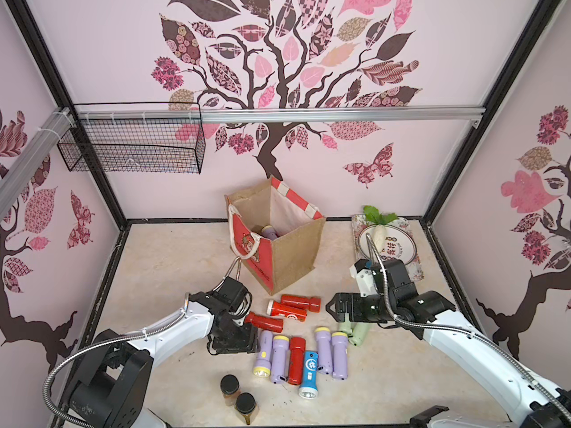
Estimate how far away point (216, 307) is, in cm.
64.0
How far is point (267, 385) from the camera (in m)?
0.85
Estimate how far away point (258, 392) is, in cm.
84.2
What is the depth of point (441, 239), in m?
1.22
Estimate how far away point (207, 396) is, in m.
0.83
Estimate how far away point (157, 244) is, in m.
1.16
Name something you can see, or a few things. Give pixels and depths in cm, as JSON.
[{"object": "red flashlight silver head", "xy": [274, 308], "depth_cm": 94.8}, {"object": "purple flashlight right inner", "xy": [324, 349], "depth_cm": 87.7}, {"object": "red flashlight upright row", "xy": [297, 345], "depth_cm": 88.6}, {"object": "purple flashlight right outer", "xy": [340, 340], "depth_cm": 89.0}, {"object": "blue flashlight", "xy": [310, 388], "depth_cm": 80.6}, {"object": "purple flashlight yellow ring", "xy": [280, 343], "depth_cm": 88.4}]
